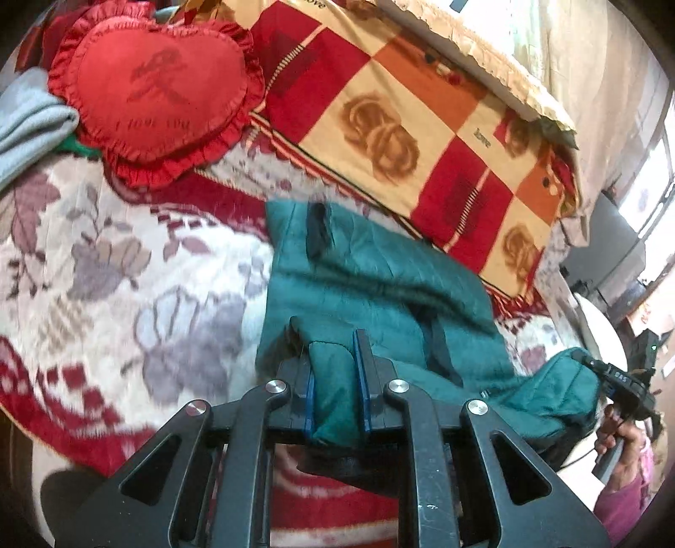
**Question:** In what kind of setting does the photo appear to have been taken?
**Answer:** The photo appears to have been taken in a bedroom, beside a bed.

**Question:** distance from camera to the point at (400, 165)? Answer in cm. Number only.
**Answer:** 50.4

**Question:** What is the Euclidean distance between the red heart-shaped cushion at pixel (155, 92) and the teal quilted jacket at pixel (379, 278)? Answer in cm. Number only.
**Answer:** 45.9

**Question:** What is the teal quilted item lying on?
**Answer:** A floral-patterned bed covering

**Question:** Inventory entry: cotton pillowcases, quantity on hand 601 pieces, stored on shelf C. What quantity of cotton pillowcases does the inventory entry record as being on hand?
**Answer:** 601 pieces

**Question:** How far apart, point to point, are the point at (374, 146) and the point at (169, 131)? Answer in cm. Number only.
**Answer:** 39.4

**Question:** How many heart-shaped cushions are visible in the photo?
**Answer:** There is one heart-shaped cushion.

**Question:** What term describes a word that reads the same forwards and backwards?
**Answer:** A palindrome

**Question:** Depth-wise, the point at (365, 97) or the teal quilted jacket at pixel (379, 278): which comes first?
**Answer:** teal quilted jacket at pixel (379, 278)

